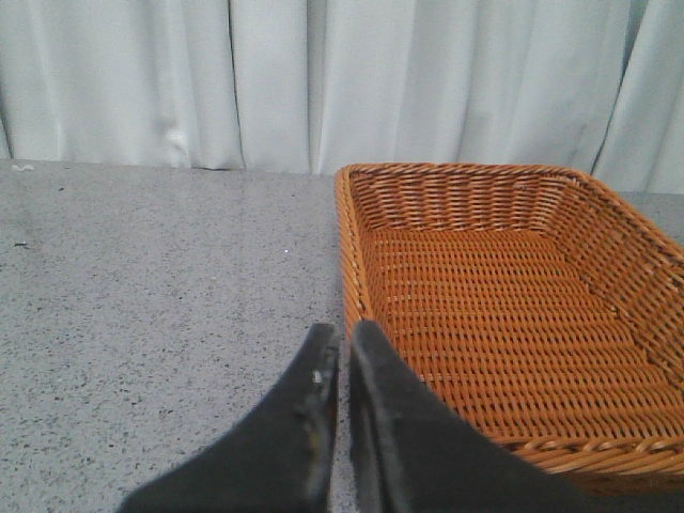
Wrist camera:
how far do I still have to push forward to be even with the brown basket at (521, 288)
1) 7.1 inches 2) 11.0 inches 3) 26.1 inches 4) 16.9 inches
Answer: 2) 11.0 inches
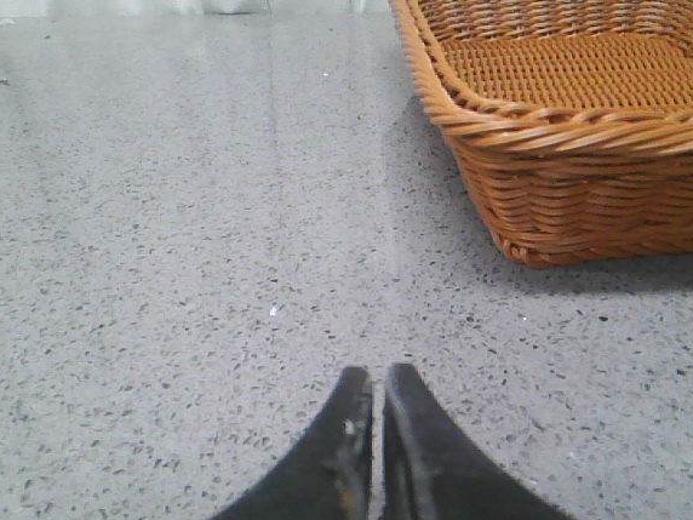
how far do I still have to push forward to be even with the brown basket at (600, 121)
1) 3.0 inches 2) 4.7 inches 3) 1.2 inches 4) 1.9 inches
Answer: 1) 3.0 inches
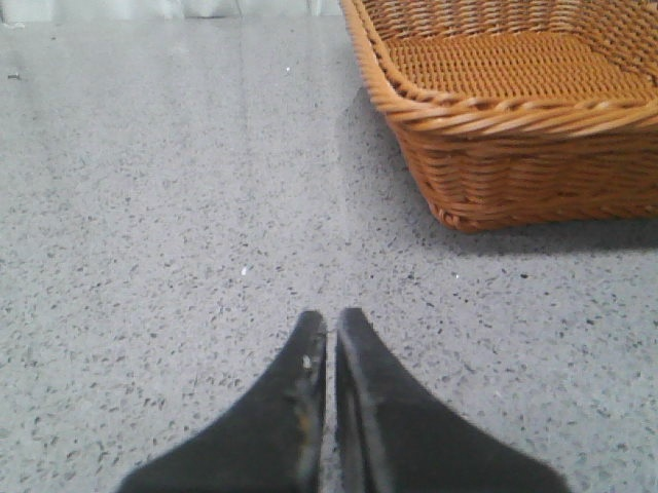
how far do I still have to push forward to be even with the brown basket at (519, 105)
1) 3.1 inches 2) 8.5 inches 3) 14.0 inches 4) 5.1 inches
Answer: 1) 3.1 inches
